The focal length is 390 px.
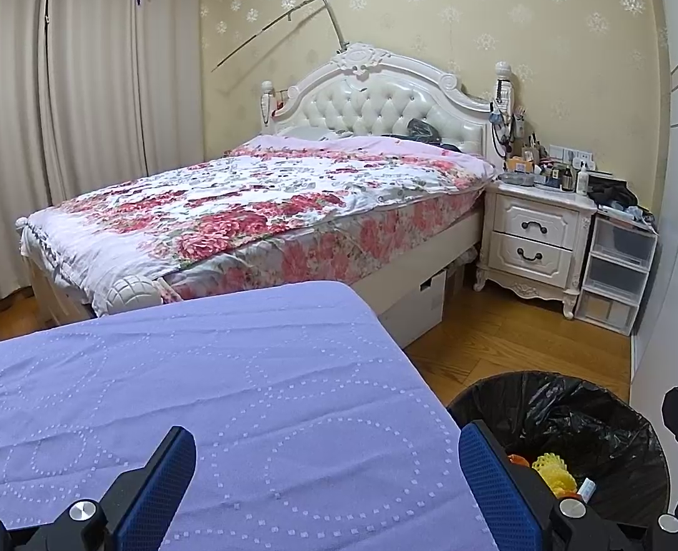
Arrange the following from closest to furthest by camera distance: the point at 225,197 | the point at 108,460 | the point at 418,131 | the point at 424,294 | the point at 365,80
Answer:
the point at 108,460 → the point at 225,197 → the point at 424,294 → the point at 418,131 → the point at 365,80

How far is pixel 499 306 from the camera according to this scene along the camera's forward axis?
5.688 ft

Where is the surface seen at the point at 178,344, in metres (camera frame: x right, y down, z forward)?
(-0.169, 0.069, 0.373)

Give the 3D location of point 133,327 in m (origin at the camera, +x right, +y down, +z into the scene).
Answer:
(-0.245, 0.056, 0.408)

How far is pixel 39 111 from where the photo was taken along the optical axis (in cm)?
186.9

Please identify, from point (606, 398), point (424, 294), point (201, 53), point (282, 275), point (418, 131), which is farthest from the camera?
point (201, 53)

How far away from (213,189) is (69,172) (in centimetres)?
190.0

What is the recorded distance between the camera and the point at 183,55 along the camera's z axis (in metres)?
2.670

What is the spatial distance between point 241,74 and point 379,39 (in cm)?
136.5

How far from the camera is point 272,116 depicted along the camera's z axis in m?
2.838

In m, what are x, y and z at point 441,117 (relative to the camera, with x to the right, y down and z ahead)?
(0.589, -0.928, 2.036)

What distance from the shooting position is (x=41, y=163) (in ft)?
6.524

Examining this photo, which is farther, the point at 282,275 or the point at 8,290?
the point at 8,290

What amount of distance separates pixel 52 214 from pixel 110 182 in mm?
1531

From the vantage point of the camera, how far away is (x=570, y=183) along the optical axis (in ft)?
5.335

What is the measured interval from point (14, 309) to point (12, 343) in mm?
2389

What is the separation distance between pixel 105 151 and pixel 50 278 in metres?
2.051

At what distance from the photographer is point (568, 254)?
4.987 feet

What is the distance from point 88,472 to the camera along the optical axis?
211mm

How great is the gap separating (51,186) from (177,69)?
139.1cm

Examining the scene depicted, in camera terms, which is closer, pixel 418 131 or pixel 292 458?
pixel 292 458

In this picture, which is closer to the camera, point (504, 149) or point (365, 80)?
point (504, 149)

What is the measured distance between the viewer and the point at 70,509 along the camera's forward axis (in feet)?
0.183
